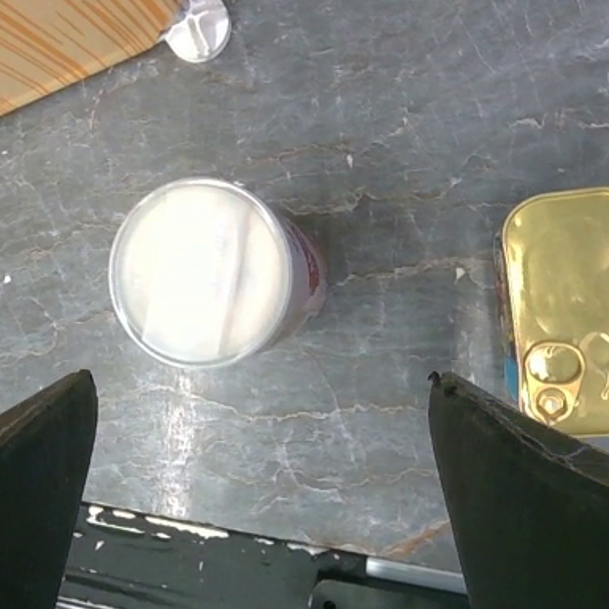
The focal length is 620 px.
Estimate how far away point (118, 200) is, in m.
0.344
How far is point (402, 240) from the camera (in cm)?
31.3
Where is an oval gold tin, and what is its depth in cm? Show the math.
Pixel: (573, 245)
Edges: (571, 191), (590, 435)
Size in pixels = √((590 - 571)² + (435 - 191)²) = 245 px
Physical size ≈ 10.0 cm
Distance = focal length · physical size / size in pixels = 620 · 10.0 / 245 = 25.3 cm
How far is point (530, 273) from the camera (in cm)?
25.5
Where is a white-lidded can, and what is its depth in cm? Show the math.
Pixel: (216, 276)
Edges: (144, 197), (267, 345)
Size in pixels = √((267 - 144)² + (345 - 197)²) = 192 px
Physical size ≈ 6.7 cm
Distance = focal length · physical size / size in pixels = 620 · 6.7 / 192 = 21.6 cm
